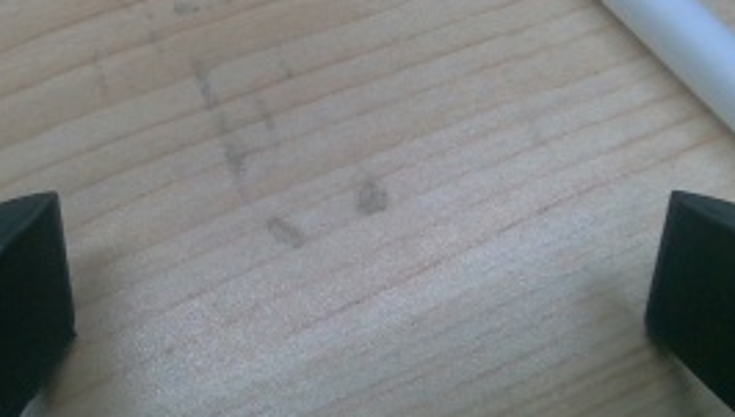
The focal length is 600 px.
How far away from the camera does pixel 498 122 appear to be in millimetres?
120

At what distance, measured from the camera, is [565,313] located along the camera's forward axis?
107 mm

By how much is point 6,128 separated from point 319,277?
0.07 m

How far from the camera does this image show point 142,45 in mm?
117

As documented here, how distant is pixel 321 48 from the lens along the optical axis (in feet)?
0.40

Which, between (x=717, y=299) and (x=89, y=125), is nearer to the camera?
(x=717, y=299)

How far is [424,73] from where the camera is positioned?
12.2 cm

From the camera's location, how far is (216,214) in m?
0.11

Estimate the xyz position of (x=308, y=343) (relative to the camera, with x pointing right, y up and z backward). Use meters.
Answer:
(-0.010, -0.022, -0.099)

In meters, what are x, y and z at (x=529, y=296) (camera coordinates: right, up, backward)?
(0.027, -0.015, -0.107)

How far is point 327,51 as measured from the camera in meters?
0.12

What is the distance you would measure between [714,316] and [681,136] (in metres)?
0.05

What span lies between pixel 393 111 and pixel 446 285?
3.5 cm

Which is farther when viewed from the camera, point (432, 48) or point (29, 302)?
point (432, 48)

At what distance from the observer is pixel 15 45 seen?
0.11 meters

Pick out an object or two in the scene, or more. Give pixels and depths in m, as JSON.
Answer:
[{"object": "white tube", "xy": [705, 56], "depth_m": 0.122}]

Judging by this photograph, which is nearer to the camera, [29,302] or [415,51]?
[29,302]
